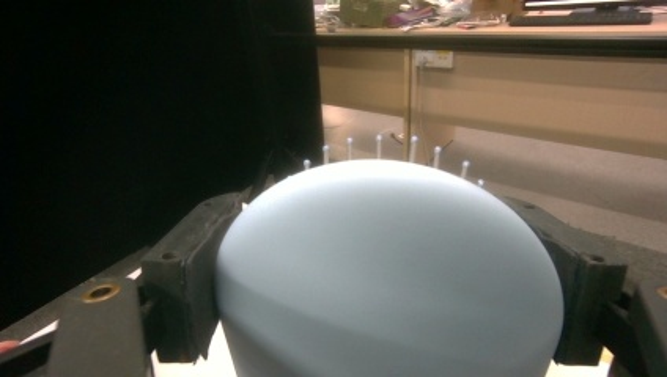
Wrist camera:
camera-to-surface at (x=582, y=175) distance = 5.9 feet.
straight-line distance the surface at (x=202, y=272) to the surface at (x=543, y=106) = 5.4 feet.
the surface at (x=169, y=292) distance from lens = 0.2 feet.
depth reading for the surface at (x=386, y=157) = 7.1 feet.
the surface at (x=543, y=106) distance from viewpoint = 4.6 feet.
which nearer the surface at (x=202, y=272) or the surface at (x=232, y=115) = The surface at (x=202, y=272).
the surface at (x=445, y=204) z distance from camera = 0.2 feet.
